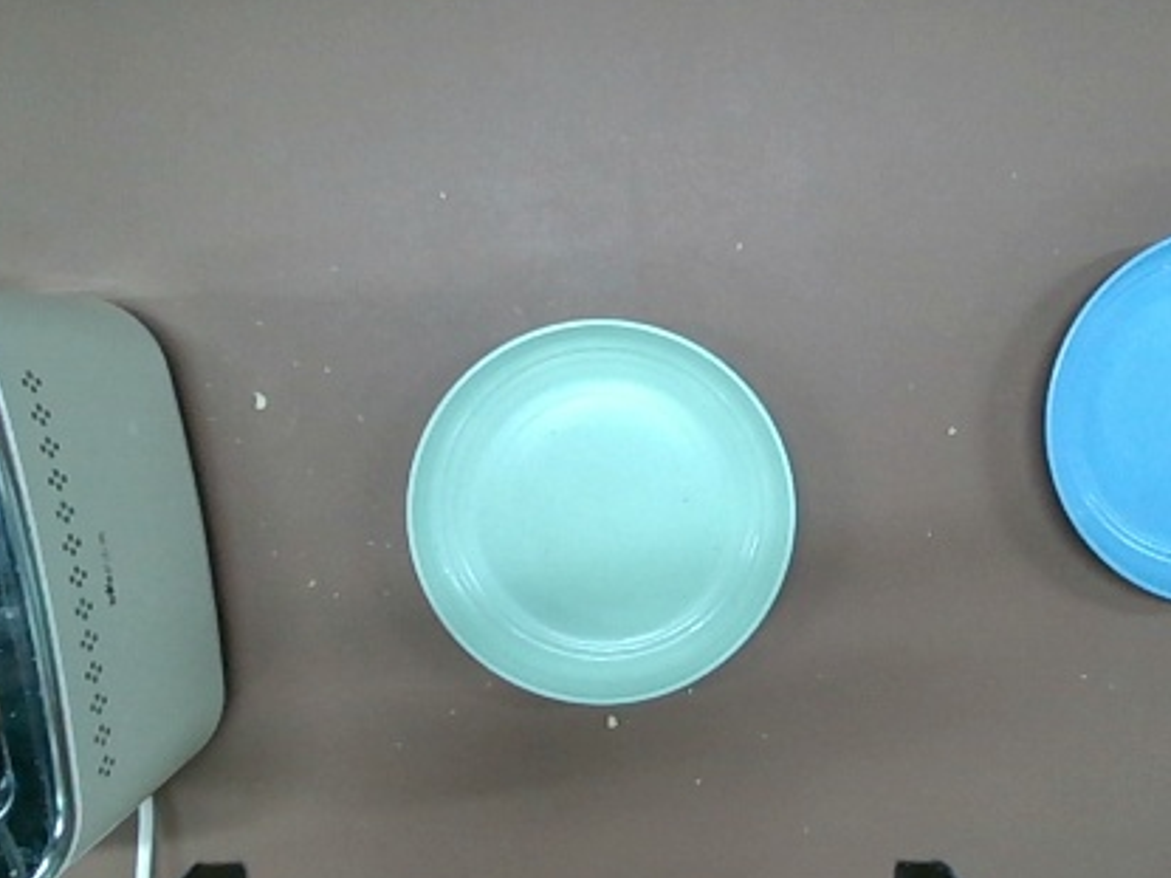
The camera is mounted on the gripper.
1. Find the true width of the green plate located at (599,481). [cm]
19.8
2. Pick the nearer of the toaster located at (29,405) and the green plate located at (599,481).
toaster
